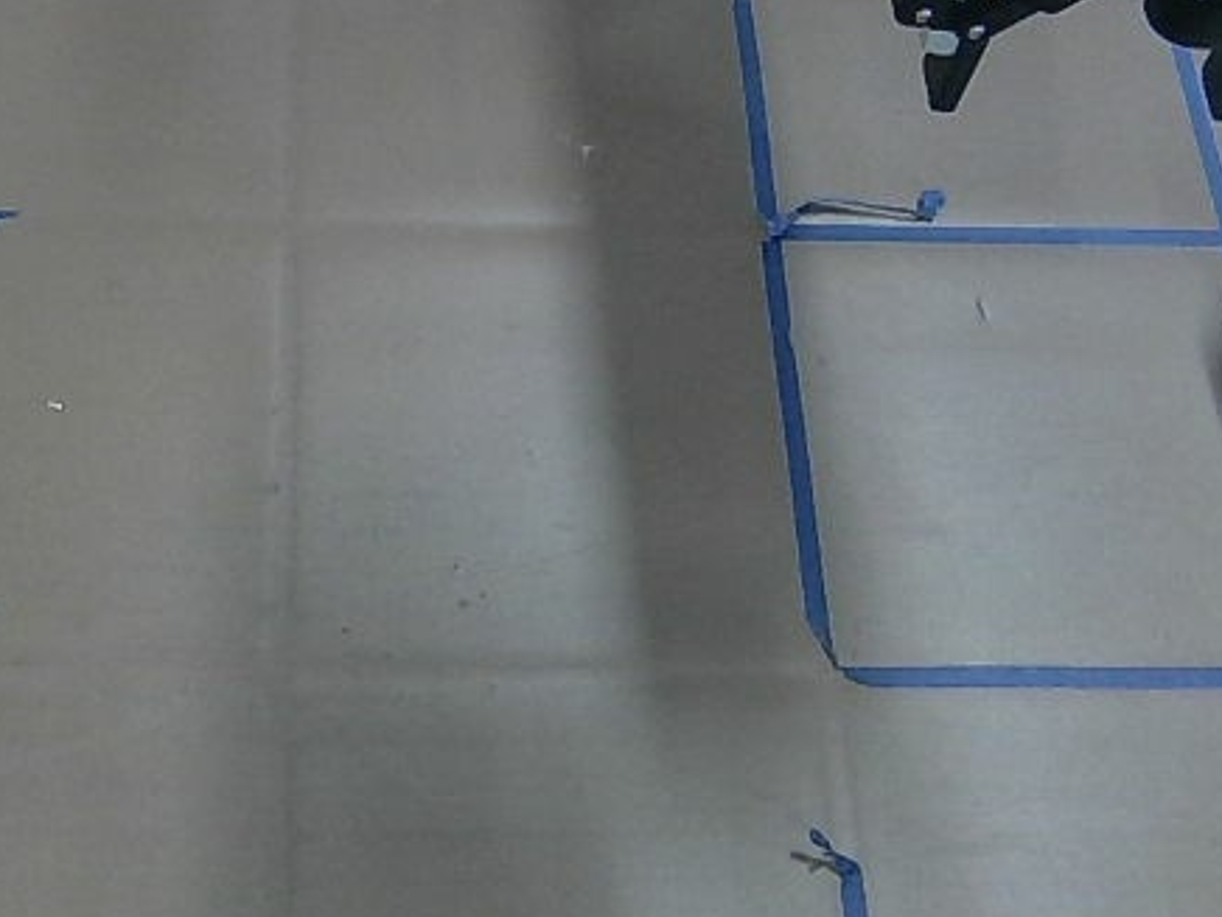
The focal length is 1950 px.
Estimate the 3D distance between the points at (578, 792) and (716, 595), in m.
0.114
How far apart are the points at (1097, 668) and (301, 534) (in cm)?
36.3
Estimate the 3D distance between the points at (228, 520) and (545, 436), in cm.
15.3
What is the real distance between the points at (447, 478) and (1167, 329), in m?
0.369
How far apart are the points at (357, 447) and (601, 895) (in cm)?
23.3
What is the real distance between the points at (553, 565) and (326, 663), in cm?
11.3
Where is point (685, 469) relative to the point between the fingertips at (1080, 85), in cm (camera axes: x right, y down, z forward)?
-9.1, 13.6, 28.6
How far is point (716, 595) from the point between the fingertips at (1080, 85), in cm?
32.9
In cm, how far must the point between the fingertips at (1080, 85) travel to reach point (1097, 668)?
34.5
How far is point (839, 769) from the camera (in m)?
0.842
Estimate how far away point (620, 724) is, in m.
0.850
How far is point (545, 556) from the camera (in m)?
0.889
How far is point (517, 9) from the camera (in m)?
1.044
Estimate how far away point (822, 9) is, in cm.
104.8
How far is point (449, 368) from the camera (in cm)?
93.9
